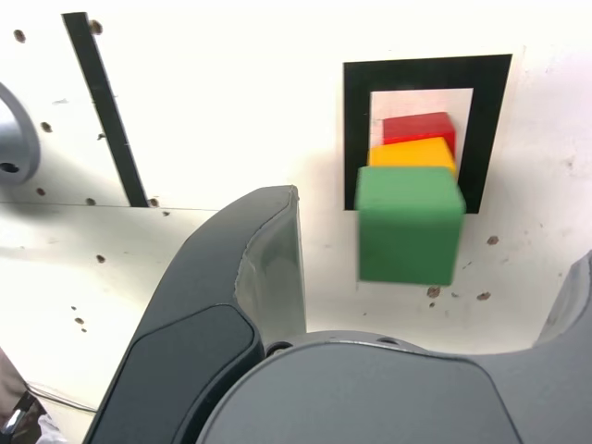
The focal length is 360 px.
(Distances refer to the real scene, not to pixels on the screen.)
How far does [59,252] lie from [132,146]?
6.52 inches

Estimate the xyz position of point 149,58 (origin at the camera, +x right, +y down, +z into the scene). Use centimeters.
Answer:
(-10.0, -11.4, 24.9)

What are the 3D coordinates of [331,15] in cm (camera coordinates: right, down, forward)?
(2.3, -12.4, 21.4)

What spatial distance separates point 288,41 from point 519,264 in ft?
0.768

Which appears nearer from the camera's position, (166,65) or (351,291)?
(166,65)

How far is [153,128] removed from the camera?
0.903 feet

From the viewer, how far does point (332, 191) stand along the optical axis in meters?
0.274

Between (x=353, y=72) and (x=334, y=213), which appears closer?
(x=353, y=72)

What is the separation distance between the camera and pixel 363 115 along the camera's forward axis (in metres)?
0.241

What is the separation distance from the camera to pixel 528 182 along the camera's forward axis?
9.53 inches

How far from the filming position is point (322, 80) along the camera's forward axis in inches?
9.23

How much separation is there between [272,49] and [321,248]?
15.5cm

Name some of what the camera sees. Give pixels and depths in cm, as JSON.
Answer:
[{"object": "yellow cube", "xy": [413, 153], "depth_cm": 19.0}]

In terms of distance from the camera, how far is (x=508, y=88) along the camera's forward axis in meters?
0.216

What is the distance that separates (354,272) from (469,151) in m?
0.131

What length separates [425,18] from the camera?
0.206m

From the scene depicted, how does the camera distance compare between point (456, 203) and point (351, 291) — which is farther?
point (351, 291)

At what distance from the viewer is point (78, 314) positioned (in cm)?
41.8
